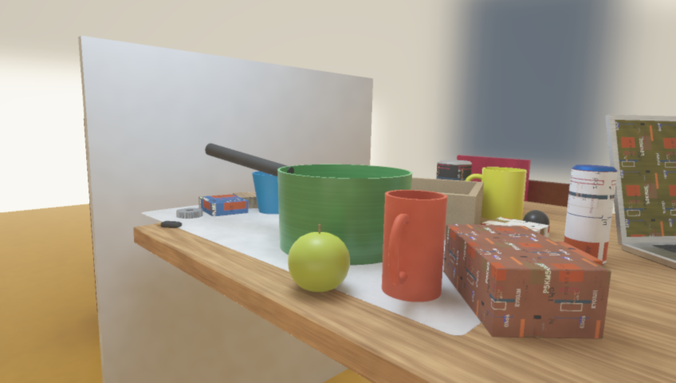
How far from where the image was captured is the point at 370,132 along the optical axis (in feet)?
4.70

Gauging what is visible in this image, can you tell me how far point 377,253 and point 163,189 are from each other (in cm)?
61.2

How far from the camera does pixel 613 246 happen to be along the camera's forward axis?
2.175ft

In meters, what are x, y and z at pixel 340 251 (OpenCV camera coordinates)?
(0.003, 0.064, 0.441)

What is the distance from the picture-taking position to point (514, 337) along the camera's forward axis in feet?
1.20

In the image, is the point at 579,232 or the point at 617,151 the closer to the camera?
the point at 579,232

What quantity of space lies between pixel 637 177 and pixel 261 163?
598 millimetres

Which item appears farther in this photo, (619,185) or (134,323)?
(134,323)

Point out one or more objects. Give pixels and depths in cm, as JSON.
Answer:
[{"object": "gear", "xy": [189, 213], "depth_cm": 79.1}, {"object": "box", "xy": [223, 205], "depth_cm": 82.3}, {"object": "mug", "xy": [502, 192], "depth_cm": 82.6}, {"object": "pot", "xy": [329, 200], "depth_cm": 53.3}]

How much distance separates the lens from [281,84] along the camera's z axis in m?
1.15

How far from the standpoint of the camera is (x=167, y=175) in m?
0.96

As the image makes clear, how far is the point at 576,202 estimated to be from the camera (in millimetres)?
561

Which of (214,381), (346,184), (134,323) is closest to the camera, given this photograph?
(346,184)

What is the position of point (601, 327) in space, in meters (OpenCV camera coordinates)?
(0.230, 0.119, 0.364)

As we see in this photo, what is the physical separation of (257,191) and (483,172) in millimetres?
466

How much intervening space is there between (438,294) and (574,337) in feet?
0.43

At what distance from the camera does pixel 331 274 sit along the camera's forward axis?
0.43 metres

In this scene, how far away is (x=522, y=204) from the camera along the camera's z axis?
84.2cm
